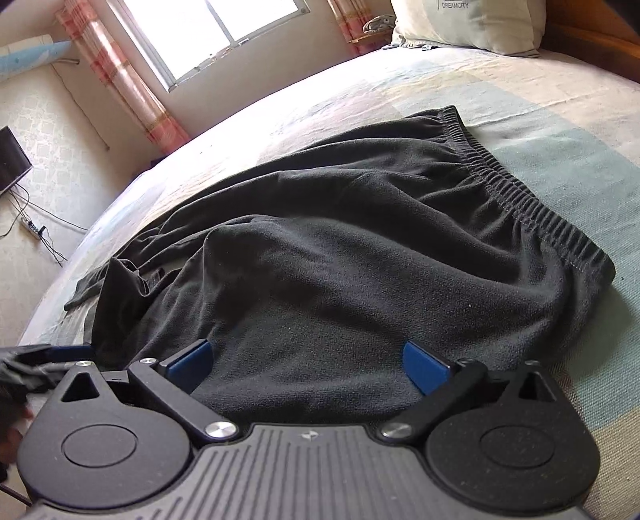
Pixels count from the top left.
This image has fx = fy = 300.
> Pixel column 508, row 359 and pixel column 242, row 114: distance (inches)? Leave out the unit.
50.6
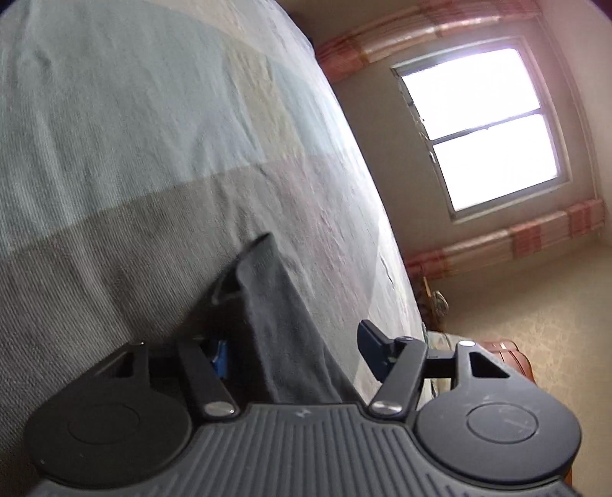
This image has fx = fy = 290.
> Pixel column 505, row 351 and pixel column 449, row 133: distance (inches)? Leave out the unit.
69.4
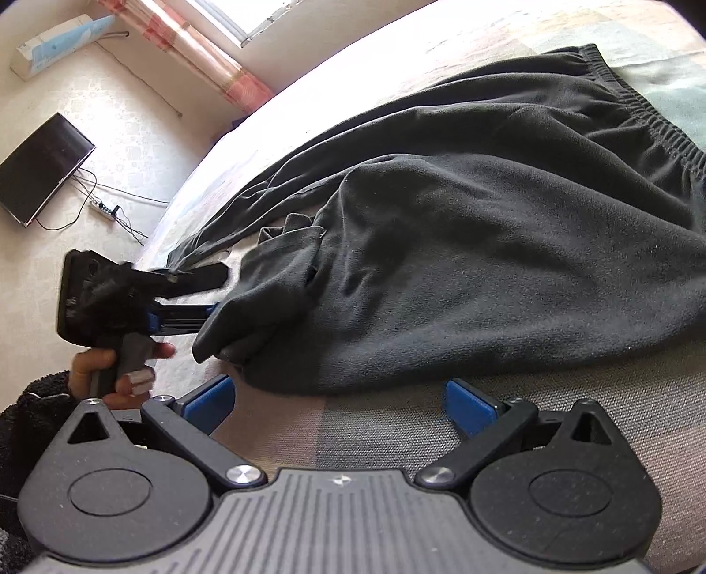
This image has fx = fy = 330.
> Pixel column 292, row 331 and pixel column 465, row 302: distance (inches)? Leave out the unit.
5.2
